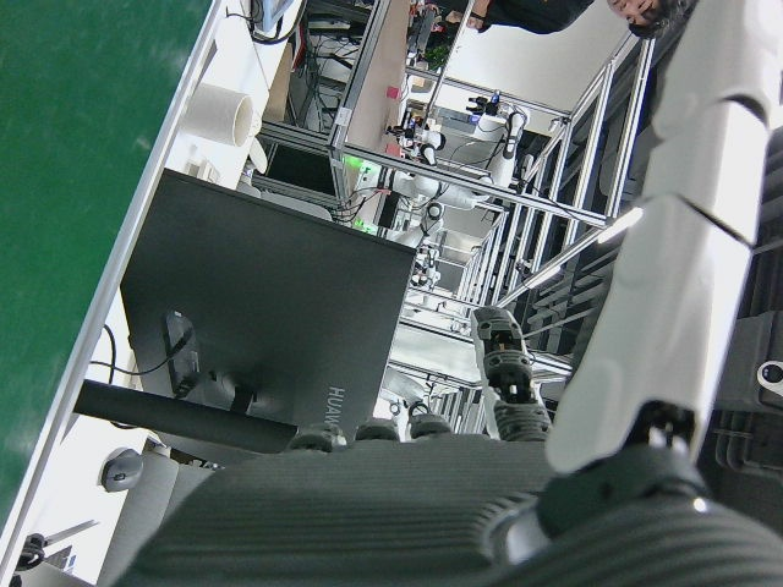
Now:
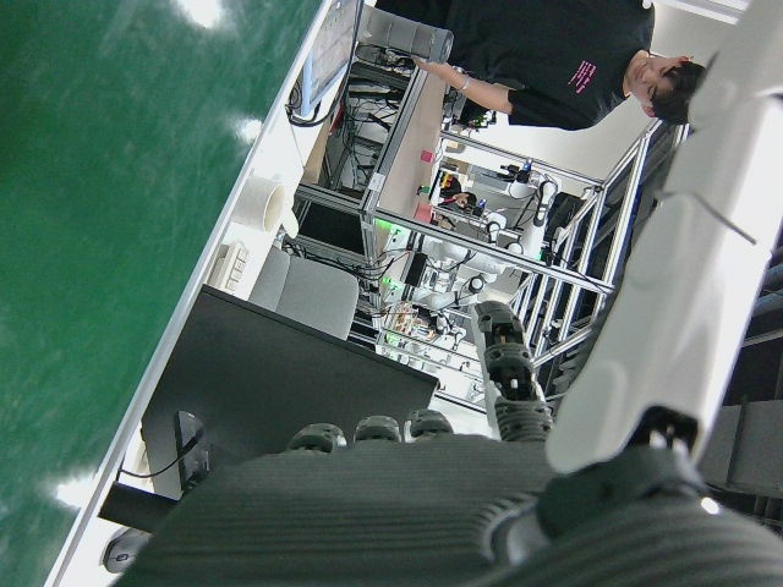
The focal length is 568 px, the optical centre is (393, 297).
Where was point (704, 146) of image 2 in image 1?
moved
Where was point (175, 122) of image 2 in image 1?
out of view
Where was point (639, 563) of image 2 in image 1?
on the gripper
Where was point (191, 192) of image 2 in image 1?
out of view
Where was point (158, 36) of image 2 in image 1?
out of view
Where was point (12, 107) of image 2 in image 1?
out of view
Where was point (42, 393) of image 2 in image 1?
[52, 145]
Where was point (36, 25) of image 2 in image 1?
out of view
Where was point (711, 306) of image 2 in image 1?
moved
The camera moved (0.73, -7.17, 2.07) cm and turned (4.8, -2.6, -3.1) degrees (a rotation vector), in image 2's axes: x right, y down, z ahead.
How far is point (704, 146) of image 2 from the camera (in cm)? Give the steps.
Match in image 1: it moved, so can't triangulate
Estimated depth ≈ 8.1 cm
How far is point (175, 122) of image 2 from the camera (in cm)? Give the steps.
Match in image 1: out of view, so can't triangulate
Estimated depth ≈ 20.4 cm
